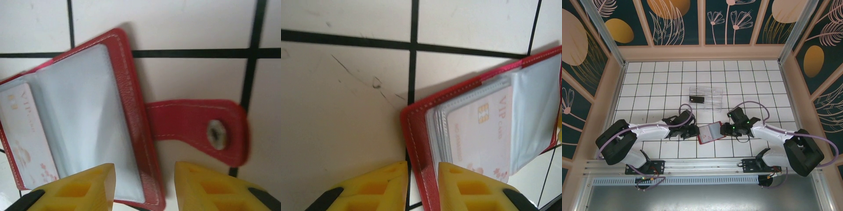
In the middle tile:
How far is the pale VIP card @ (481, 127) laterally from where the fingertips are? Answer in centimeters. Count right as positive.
+3.6
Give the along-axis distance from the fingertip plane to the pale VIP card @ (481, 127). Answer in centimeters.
2.2
